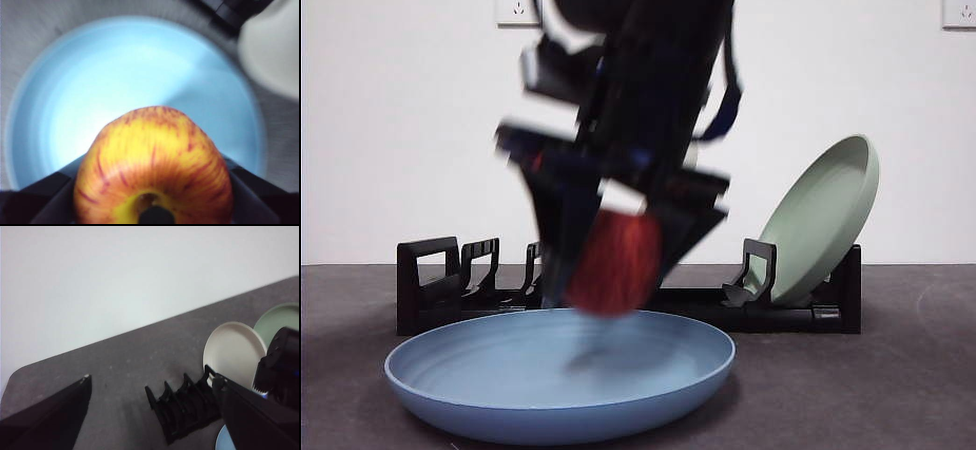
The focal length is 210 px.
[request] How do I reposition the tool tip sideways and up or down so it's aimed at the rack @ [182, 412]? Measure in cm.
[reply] right 7.1 cm and down 27.7 cm
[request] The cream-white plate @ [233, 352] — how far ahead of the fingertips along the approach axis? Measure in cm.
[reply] approximately 36.2 cm
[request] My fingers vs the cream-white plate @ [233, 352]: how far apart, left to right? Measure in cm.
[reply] right 19.8 cm
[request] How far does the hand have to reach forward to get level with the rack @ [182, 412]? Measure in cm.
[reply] approximately 30.2 cm
